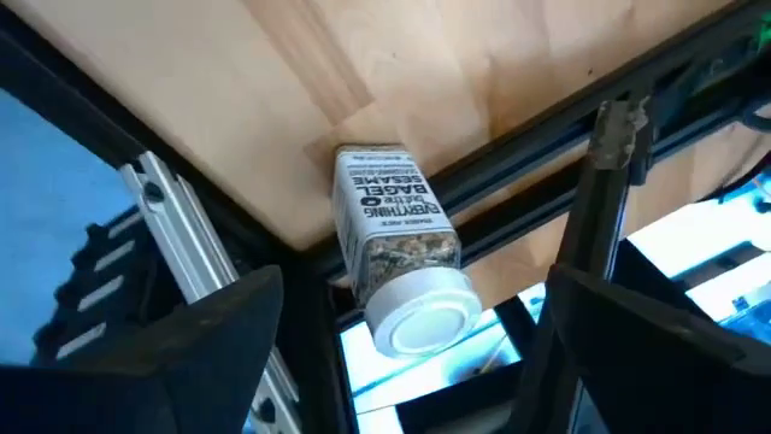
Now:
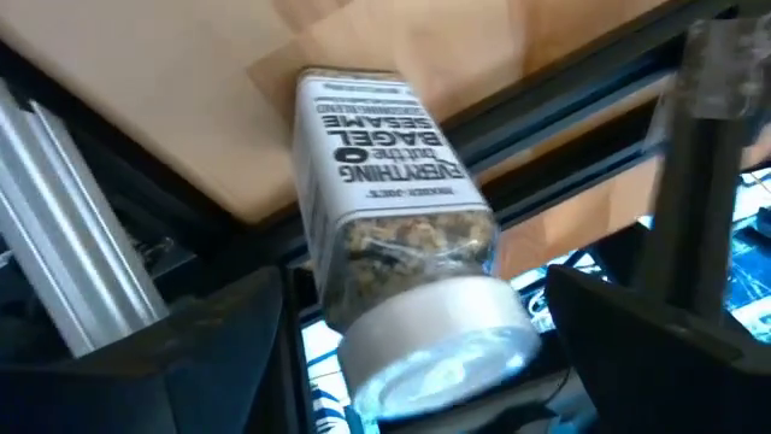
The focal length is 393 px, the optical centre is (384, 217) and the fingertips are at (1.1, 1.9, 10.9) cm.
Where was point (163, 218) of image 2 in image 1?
[243, 246]
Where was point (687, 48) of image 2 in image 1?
[597, 120]
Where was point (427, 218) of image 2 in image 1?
[415, 237]
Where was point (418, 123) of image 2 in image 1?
[413, 179]
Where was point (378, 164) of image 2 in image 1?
[387, 206]
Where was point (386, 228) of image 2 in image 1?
[391, 242]
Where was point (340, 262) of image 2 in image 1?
[365, 263]
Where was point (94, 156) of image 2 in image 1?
[206, 206]
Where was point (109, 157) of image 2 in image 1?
[211, 205]
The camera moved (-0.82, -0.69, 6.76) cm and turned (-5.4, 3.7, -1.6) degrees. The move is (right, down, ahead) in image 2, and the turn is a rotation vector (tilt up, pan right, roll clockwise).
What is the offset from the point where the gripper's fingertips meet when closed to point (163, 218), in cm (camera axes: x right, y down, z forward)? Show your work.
Same point in image 1: (243, 246)
Lens distortion: small
Without the rotation = (243, 246) rotated by (5.4, -3.7, 1.6) degrees = (214, 205)
Parallax in x = 214 - 163 = 51 px
Pixels from centre = 214 - 384 = -170 px
Depth = (focal length * move right - pixels from centre * move ahead) / parallax = (393 * (-0.82) - (-170) * 6.76) / 51 = (-322.26 - (-1149.2)) / 51 = 826.94 / 51 = 16.2 cm
Right of the camera = (x - centre x) * depth / focal length = (163 - 384) * 16.2 / 393 = -9.1 cm
Down from the camera = (y - centre y) * depth / focal length = (218 - 217) * 16.2 / 393 = 0.0 cm
From the fingertips = (right, down, depth) - fingertips = (-9.1, 0.0, 16.2) - (1.1, 1.9, 10.9) = (-10.2, -1.9, 5.3) cm
Would the fingertips close on that exact spot? no
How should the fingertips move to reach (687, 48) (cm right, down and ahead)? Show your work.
Same point in image 1: (597, 120)
Lens distortion: small
Without the rotation = (597, 120) rotated by (5.4, -3.7, 1.6) degrees = (574, 89)
Parallax in x = 574 - 687 = -113 px
Pixels from centre = 574 - 384 = 190 px
Depth = (focal length * move right - pixels from centre * move ahead) / parallax = (393 * (-0.82) - 190 * 6.76) / (-113) = (-322.26 - 1284.4) / (-113) = -1606.66 / (-113) = 14.2 cm
Right of the camera ≈ 11.1 cm
Down from the camera ≈ -6.2 cm
From the fingertips = (right, down, depth) - fingertips = (11.1, -6.2, 14.2) - (1.1, 1.9, 10.9) = (10.0, -8.1, 3.3) cm
Would the fingertips close on that exact spot? no
